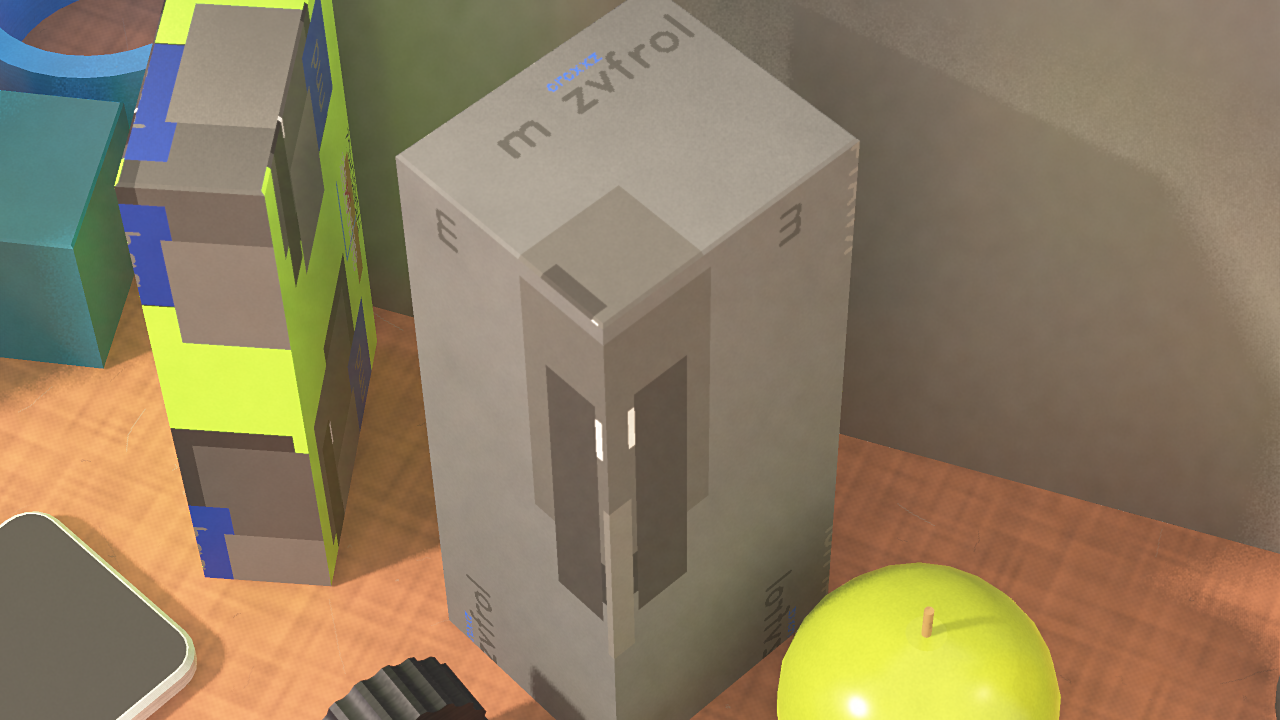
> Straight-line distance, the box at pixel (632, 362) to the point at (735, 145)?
2.2 in
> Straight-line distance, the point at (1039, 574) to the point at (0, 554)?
11.3 in
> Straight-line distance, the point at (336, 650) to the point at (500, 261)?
7.6 in
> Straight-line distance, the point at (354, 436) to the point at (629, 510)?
6.7 in
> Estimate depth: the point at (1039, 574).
31.9 in
